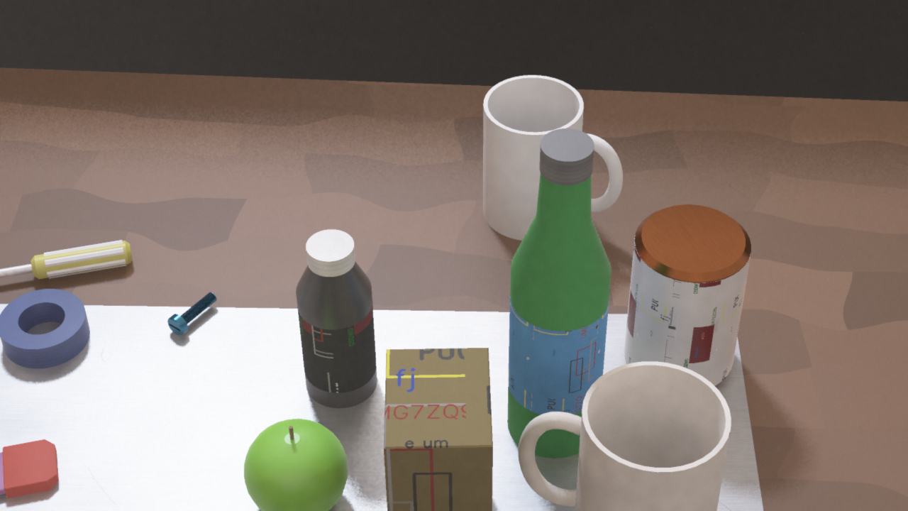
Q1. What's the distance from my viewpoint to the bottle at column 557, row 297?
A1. approx. 34.9 inches

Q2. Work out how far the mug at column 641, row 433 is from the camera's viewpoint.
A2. approx. 36.3 inches

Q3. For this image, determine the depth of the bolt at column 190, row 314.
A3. approx. 42.0 inches

